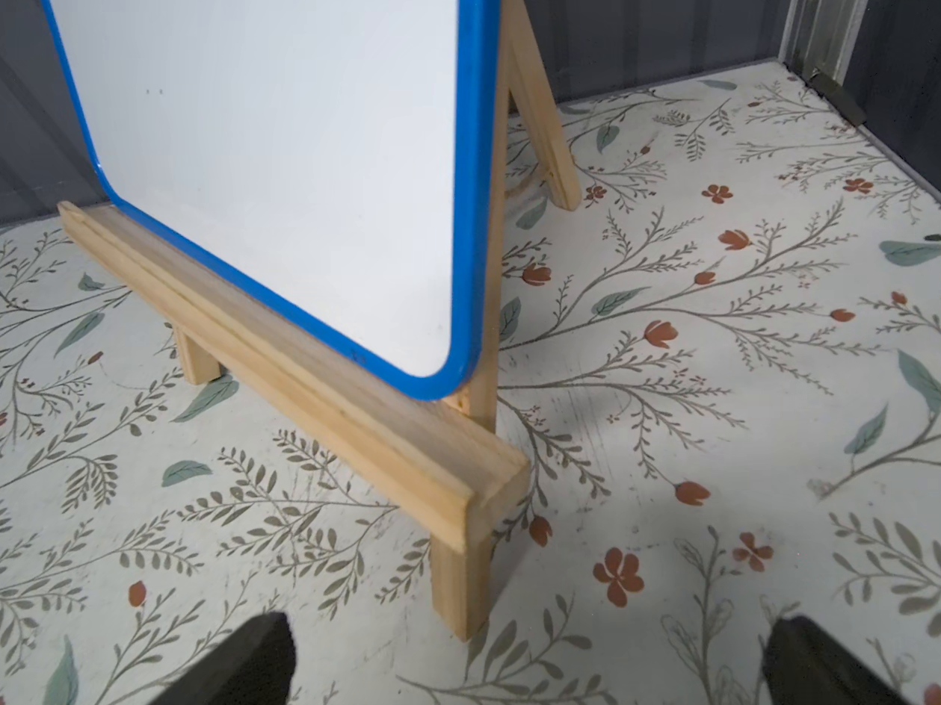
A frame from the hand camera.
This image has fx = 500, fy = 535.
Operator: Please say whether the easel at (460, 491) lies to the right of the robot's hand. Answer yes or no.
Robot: No
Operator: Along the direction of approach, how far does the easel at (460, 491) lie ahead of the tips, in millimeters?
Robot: ~15 mm
